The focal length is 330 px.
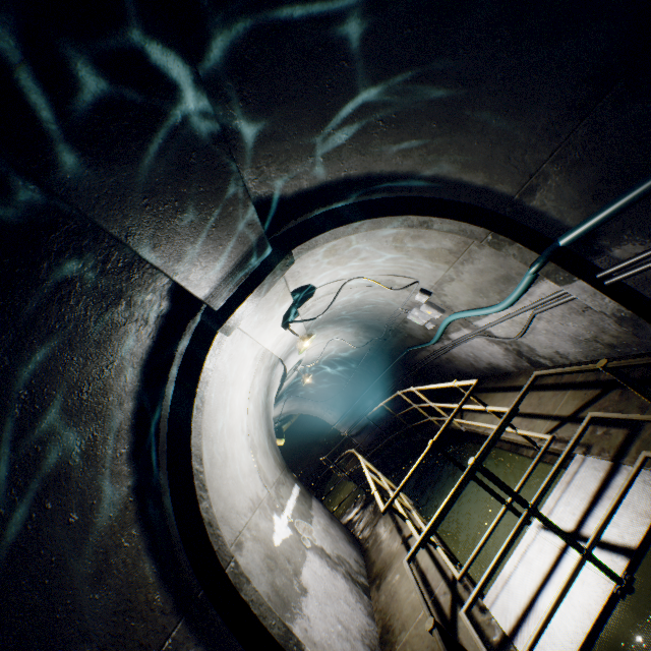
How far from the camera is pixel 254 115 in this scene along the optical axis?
197 centimetres

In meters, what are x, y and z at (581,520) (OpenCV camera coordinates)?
(2.30, 1.75, 2.92)

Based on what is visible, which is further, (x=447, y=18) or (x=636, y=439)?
(x=636, y=439)

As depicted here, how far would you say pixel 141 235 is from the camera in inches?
70.8

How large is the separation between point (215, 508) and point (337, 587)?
241cm

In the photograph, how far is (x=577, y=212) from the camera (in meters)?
2.81

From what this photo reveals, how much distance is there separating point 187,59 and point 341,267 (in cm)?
367

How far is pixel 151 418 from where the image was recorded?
266 cm

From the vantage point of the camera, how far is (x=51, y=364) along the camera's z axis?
66.3 inches

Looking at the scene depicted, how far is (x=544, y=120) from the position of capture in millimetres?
2285

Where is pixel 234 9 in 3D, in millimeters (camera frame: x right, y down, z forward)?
(-406, -1407, 1450)

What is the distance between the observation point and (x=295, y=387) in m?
11.7

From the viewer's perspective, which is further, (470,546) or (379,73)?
(470,546)

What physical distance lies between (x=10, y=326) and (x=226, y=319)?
1706mm

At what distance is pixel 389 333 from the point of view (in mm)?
8805

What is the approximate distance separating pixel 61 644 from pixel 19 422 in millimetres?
1066

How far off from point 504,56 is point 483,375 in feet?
21.9

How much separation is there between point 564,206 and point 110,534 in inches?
167

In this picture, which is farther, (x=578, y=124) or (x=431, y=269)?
(x=431, y=269)

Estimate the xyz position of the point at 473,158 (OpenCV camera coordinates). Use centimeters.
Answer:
(126, -142, 276)

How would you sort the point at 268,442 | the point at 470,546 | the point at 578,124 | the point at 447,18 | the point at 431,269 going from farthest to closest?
the point at 268,442 → the point at 470,546 → the point at 431,269 → the point at 578,124 → the point at 447,18

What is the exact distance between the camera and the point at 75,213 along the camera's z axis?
5.05ft

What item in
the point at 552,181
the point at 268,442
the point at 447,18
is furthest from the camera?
the point at 268,442
